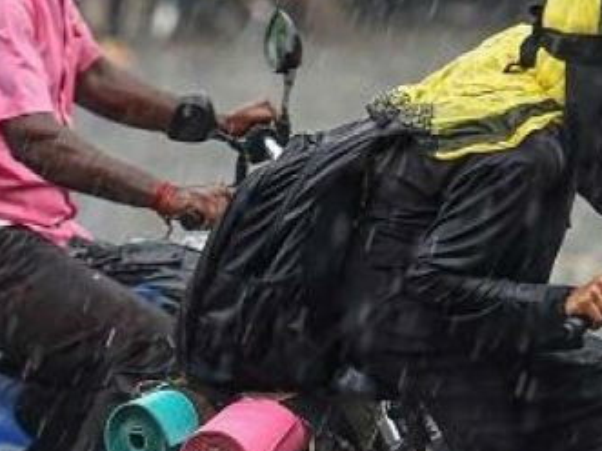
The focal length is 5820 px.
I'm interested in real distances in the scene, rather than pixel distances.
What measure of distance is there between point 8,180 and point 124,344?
0.54 m

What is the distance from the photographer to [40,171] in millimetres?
10164

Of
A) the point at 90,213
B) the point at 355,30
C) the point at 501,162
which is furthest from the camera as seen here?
the point at 355,30

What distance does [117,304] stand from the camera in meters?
10.2

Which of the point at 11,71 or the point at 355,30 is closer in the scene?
the point at 11,71

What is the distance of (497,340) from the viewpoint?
8.79m

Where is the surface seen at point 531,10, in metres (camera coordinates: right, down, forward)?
(0.36, -0.33, 9.02)

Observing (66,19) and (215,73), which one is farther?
(215,73)

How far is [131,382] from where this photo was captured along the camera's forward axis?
395 inches

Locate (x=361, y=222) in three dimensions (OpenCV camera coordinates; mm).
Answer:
(93, -4, 8984)

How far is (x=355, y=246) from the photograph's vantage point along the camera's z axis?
8991 mm

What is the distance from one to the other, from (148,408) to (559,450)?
0.67 meters

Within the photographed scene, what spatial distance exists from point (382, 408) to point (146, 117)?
69.6 inches

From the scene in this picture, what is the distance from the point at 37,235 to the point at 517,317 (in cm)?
207

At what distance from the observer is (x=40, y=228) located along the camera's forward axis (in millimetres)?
10590

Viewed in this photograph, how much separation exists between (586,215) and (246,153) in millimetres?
13680

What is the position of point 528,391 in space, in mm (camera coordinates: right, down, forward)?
(351, 257, 8999)

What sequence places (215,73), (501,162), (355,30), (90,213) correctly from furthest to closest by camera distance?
(355,30) → (215,73) → (90,213) → (501,162)

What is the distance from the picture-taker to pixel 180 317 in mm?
9288

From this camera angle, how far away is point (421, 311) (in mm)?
8944

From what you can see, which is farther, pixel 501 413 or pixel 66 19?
pixel 66 19

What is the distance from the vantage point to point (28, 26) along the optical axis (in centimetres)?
1037

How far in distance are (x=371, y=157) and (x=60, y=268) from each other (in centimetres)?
155
